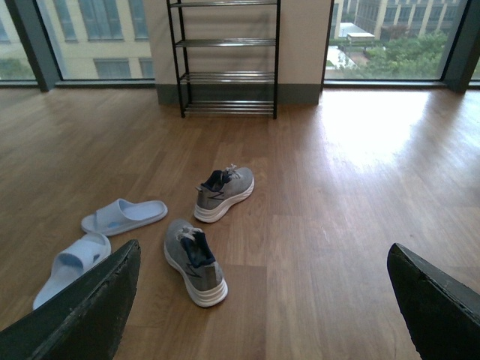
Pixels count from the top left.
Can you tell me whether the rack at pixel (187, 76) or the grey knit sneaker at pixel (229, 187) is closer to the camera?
the grey knit sneaker
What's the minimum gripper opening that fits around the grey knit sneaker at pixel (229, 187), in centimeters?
10.4 centimeters
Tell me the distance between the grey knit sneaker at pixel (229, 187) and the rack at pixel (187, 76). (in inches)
39.0 inches
